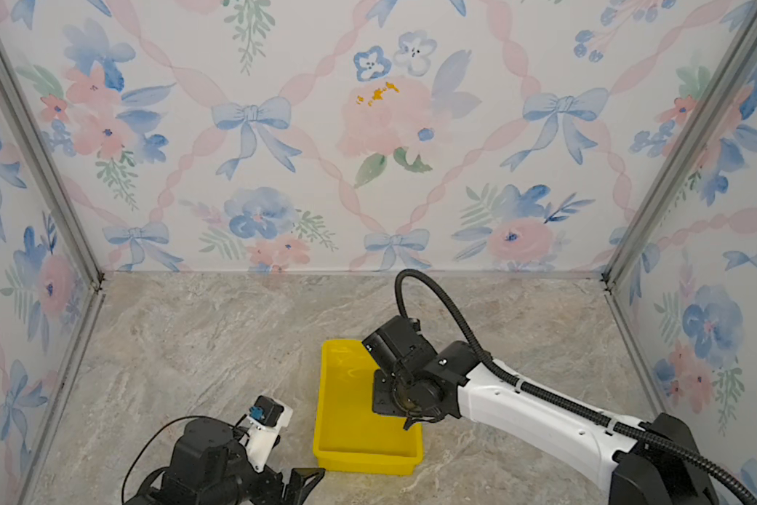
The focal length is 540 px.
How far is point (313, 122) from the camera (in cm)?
98.3
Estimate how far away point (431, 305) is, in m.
1.177
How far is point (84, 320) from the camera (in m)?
1.207
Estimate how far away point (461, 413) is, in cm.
62.3
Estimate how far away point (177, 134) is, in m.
1.000
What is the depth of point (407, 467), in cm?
91.9
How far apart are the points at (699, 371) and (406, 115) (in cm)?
70.8
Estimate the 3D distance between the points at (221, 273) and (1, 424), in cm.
52.7
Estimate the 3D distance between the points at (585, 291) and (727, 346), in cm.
32.3
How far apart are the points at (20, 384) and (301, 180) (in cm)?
64.5
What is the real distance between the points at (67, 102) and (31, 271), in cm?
31.4
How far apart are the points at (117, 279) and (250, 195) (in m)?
0.379
